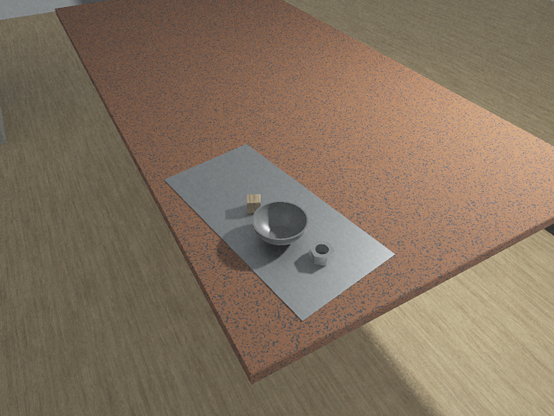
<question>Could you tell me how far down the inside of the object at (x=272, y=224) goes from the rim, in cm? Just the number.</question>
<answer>4</answer>
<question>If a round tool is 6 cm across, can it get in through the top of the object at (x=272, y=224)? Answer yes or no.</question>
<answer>Yes.</answer>
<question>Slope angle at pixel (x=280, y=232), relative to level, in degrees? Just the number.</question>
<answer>0</answer>
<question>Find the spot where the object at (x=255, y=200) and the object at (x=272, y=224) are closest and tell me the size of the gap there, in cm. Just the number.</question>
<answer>2</answer>
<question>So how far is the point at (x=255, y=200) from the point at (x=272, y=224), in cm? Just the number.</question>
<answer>6</answer>
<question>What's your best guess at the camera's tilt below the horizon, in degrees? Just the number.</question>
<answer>42</answer>
